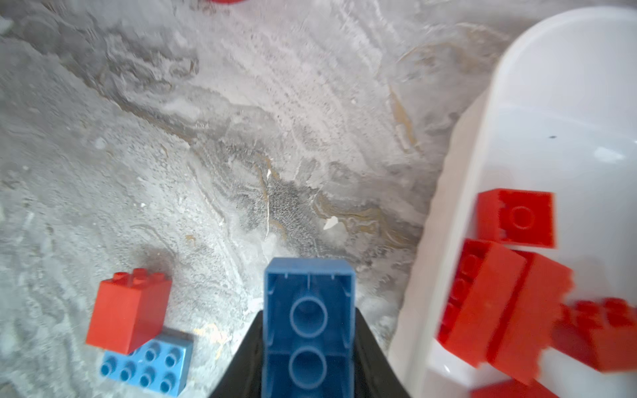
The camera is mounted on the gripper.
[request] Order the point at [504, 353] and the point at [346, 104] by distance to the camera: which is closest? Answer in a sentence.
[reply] Checking the point at [504, 353] against the point at [346, 104], the one with less depth is the point at [504, 353].
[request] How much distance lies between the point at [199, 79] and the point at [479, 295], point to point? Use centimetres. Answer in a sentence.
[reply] As the crow flies, the point at [199, 79] to the point at [479, 295] is 25.4 cm.
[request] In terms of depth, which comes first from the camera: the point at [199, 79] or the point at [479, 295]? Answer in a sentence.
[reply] Between the point at [199, 79] and the point at [479, 295], the one closer to the camera is the point at [479, 295].
